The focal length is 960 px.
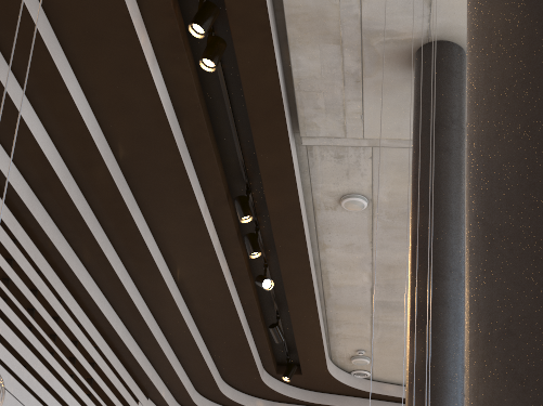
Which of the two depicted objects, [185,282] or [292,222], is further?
[185,282]

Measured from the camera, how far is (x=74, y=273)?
9160 mm

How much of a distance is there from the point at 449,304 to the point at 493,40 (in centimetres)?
461

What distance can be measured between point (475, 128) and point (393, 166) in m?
7.25

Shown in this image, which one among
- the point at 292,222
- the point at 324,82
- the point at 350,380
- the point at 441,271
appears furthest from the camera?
the point at 350,380

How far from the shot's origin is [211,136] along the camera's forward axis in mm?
8421

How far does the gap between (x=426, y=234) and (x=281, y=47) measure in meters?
2.04

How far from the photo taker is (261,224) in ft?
32.2

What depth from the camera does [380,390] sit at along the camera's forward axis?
13.6 m

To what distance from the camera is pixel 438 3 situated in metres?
6.80

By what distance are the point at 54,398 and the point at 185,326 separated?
8.05 feet

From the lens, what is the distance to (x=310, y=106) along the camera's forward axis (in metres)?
7.93

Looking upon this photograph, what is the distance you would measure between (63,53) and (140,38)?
1.94 ft

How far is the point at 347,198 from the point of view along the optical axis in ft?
30.5

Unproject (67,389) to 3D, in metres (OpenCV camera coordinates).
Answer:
(-2.00, 1.81, 9.35)

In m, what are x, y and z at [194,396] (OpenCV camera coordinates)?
(-1.06, 2.61, 12.85)

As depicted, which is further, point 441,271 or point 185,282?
point 185,282

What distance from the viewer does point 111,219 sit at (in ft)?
29.4

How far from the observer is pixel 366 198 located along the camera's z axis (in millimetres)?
9338

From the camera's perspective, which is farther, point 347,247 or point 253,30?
point 347,247

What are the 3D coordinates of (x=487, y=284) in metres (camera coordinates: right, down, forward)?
(0.32, 0.12, 1.42)

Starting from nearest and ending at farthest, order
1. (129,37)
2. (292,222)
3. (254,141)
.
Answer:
(129,37)
(254,141)
(292,222)

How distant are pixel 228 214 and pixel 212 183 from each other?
0.57m
